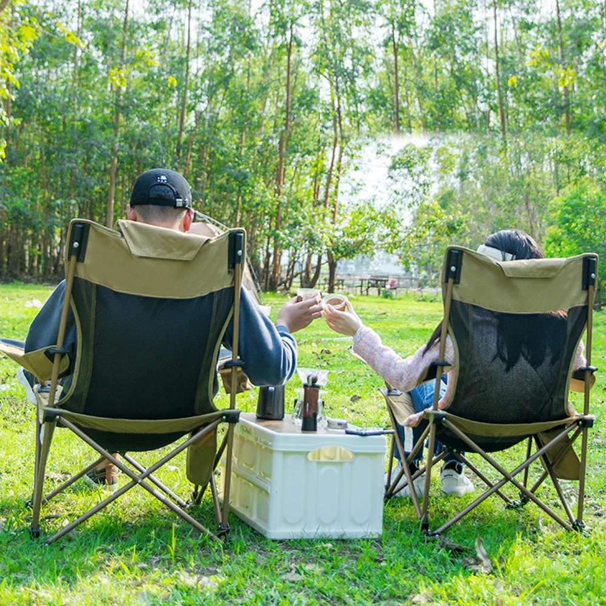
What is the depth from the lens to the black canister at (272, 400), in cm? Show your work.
Opposite edges: (269, 386), (269, 420)
True size across the line of sight ≈ 13.2 cm
Size in the image = 420 − 386 = 34 px
Focal length ≈ 730 px
Distance = focal length × true size ÷ size in the image = 730 × 13.2 ÷ 34 = 283.4 cm
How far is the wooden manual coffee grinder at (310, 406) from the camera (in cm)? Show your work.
Opposite edges: (312, 374), (309, 432)
True size across the line of sight ≈ 20.6 cm
Size in the image = √((312 − 309)² + (432 − 374)²) = 58 px
Distance = focal length × true size ÷ size in the image = 730 × 20.6 ÷ 58 = 259.3 cm
